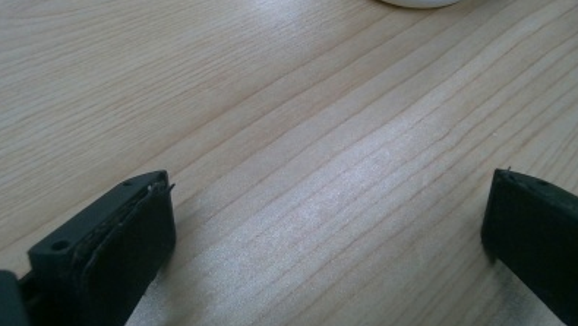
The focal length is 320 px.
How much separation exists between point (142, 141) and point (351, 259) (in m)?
0.088

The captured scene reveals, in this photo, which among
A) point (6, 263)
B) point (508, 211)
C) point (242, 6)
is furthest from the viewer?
point (242, 6)

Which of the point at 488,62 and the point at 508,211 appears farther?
the point at 488,62

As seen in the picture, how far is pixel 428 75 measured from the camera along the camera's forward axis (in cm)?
13.8

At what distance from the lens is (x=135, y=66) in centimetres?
13.5

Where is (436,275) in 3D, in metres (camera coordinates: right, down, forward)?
(0.048, 0.037, 0.102)

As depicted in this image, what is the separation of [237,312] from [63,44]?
0.135 metres

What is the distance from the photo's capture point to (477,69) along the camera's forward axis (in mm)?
139

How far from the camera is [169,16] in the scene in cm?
14.7

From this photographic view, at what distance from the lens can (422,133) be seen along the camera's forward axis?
12.5cm

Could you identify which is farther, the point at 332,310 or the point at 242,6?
the point at 242,6

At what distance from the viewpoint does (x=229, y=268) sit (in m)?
0.103

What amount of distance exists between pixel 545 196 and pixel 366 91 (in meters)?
0.078

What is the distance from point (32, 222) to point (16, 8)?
0.109 meters

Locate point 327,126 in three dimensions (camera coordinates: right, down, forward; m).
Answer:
(0.015, -0.014, 0.126)

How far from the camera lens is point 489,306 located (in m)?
0.098

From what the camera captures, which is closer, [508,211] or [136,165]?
[508,211]

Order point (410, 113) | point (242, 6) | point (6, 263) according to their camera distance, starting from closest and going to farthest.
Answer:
point (6, 263) → point (410, 113) → point (242, 6)

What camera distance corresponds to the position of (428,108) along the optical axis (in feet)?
0.426

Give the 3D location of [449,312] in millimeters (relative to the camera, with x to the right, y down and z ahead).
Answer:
(50, 47, 98)

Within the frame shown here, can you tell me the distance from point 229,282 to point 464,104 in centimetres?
11.6

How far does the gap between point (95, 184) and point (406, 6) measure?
15.5 centimetres

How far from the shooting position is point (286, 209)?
4.39 inches
